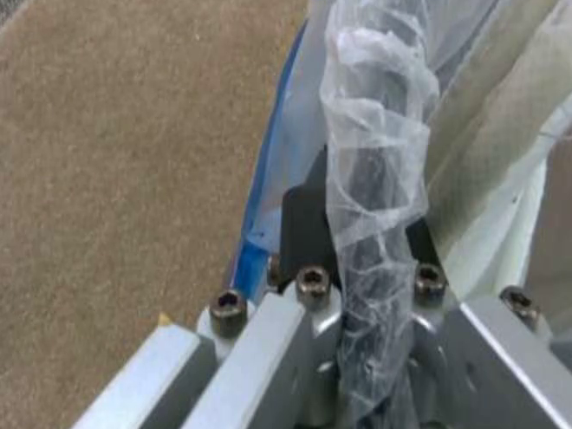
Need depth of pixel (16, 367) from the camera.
0.323 meters.
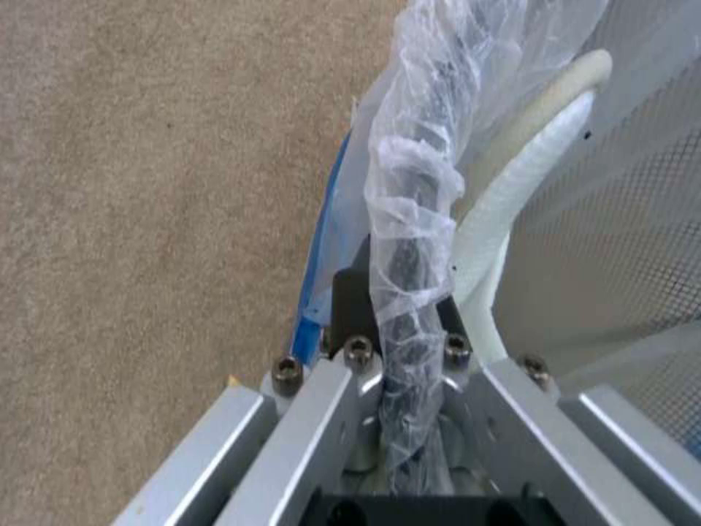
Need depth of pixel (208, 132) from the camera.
0.332 meters.
